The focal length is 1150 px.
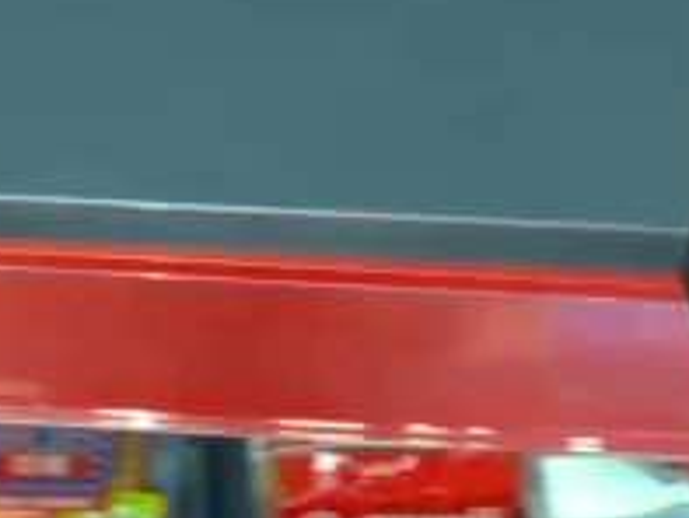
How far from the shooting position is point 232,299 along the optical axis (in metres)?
0.201

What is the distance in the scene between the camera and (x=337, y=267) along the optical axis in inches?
7.90

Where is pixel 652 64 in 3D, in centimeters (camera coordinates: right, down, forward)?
(6.1, -3.9, 24.5)

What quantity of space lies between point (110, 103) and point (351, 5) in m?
0.060

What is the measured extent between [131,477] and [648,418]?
35.2 cm

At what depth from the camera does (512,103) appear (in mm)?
232

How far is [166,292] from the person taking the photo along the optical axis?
0.199 metres

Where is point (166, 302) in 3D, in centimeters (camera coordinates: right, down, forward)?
(-3.2, 0.8, 20.0)

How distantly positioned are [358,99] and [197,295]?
54mm

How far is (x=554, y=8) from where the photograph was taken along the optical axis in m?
0.254

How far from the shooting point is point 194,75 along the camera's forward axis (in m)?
0.227

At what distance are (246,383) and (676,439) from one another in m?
0.080

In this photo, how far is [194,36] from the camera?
23.6cm

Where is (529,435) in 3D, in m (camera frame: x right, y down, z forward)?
(0.033, 0.033, 0.219)

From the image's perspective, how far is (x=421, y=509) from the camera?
540 millimetres

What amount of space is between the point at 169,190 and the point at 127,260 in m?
0.016

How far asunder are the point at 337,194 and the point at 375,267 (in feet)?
0.052

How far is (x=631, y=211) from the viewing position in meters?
0.214
